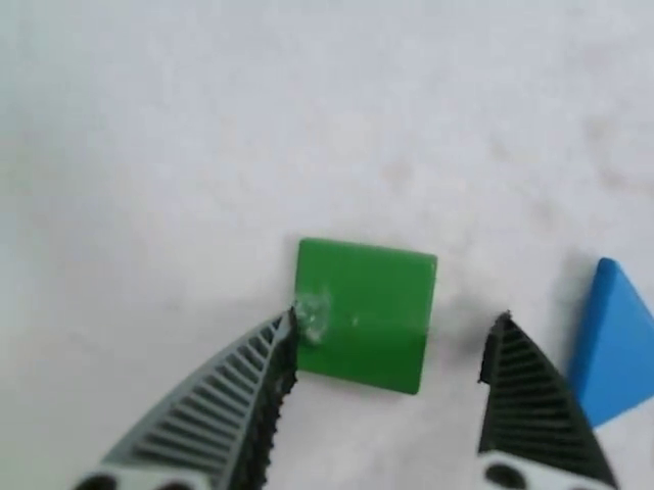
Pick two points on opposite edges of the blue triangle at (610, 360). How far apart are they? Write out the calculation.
Actual size ≈ 3.9 cm
Edges: (610, 259), (610, 420)
Size in pixels = 420 − 259 = 161 px
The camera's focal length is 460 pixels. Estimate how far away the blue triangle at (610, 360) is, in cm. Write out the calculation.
Distance from the camera = focal length × actual size / size in pixels = 460 × 3.9 / 161 = 11.1 cm
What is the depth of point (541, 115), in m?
0.12
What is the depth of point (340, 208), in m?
0.12
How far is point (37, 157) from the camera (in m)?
0.14
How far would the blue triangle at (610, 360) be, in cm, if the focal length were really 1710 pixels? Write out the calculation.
Distance from the camera = focal length × actual size / size in pixels = 1710 × 3.9 / 161 = 41.4 cm
